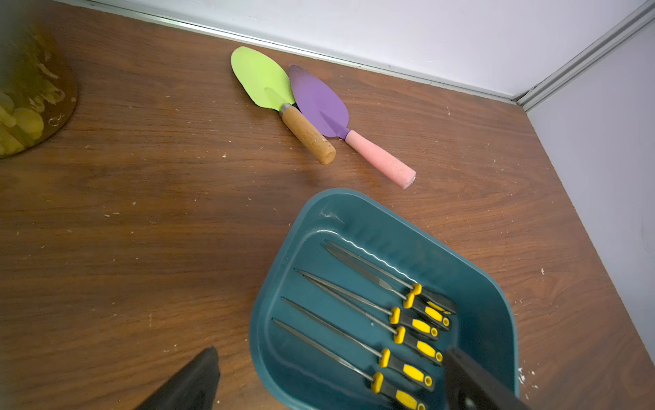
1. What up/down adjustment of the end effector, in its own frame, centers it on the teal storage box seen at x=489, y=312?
down 10.7 cm
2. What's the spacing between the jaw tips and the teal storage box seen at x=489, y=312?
23.8 cm
